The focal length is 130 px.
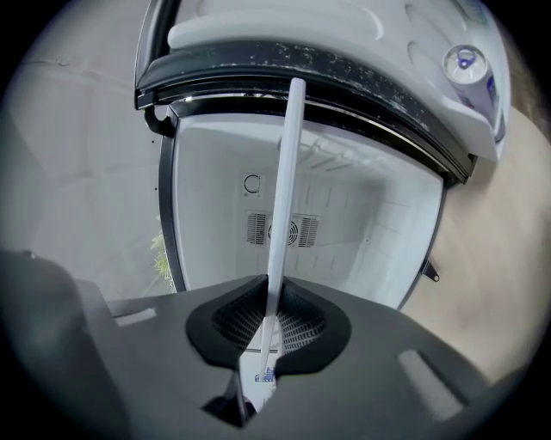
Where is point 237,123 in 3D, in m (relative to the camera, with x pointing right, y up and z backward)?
(-0.039, 0.095, -0.113)

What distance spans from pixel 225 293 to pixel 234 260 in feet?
1.088

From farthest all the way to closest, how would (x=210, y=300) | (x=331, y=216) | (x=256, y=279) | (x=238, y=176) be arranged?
(x=331, y=216) → (x=238, y=176) → (x=256, y=279) → (x=210, y=300)

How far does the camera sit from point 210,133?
0.439 feet

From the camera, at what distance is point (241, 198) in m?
0.337

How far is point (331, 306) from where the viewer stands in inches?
2.40

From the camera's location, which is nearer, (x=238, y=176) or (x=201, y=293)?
(x=201, y=293)

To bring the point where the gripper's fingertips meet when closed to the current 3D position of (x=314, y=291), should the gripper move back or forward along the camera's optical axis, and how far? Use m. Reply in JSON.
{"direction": "back", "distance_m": 0.028}

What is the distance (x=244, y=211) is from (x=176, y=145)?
0.246 metres

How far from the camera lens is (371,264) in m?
0.319

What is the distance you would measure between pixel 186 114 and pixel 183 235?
0.138 meters

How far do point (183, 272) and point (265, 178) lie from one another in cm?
27.0

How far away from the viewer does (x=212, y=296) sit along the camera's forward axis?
0.211ft

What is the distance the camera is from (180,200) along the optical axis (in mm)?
129

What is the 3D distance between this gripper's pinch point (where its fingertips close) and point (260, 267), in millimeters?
310

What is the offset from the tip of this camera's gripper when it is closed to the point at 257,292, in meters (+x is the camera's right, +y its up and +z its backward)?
(-0.005, -0.001, 0.022)

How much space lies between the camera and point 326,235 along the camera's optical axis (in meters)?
0.373

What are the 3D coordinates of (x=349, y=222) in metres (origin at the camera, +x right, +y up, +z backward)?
(0.226, -0.016, -0.364)

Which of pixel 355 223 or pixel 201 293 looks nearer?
pixel 201 293

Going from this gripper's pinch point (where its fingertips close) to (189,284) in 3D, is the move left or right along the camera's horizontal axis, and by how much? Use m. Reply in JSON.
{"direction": "left", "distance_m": 0.114}

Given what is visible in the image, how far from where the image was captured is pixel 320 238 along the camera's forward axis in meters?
0.375

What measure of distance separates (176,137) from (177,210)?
8.3cm

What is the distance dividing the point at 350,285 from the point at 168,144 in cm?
58.5

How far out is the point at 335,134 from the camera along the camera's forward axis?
0.383 feet

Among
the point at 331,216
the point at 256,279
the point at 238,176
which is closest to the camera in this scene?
the point at 256,279

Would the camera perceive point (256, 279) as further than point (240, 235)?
No

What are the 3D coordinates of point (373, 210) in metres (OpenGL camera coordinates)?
(0.289, 0.018, -0.332)
